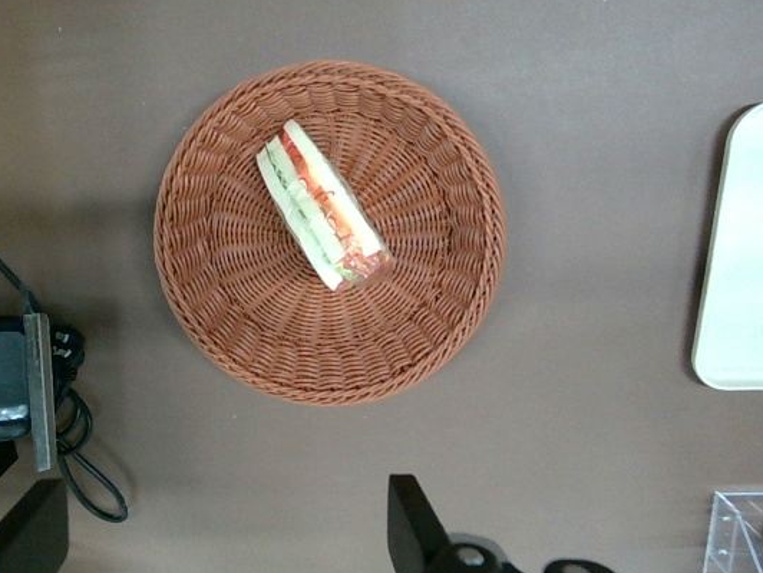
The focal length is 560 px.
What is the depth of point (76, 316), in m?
0.55
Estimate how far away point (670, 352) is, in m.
0.53
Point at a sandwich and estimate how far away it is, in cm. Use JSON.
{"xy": [323, 207], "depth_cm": 41.1}
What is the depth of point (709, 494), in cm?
56.5
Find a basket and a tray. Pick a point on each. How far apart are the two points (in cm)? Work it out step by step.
Basket: pixel (221, 302), depth ≈ 52.0 cm
Tray: pixel (736, 259), depth ≈ 49.7 cm
Difference across the image ≈ 46.8 cm
Depth difference = 52.0 − 49.7 = 2.3 cm
Total distance = √(difference across the image² + depth difference²) = √(46.8² + 2.3²) = 46.9 cm
